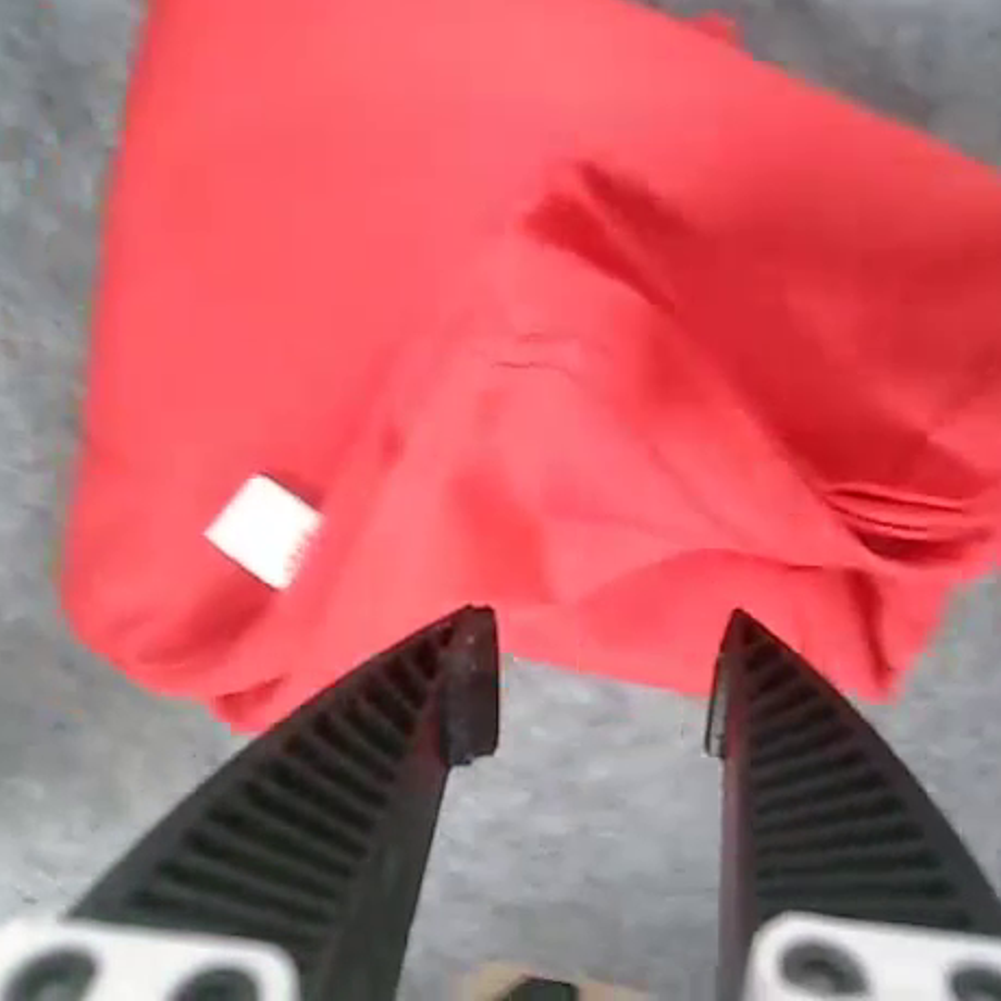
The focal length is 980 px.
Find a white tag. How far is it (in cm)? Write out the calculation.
Pixel: (266, 527)
Endpoints: (231, 503), (301, 554)
Size in pixels = √((301 - 231)² + (554 - 503)²) = 87 px
Real size ≈ 1.5 cm
Distance from the camera = focal length · real size / size in pixels = 980 · 1.5 / 87 = 16.9 cm
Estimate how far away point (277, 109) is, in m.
0.17
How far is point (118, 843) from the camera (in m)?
0.25
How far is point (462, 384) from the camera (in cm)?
18.3
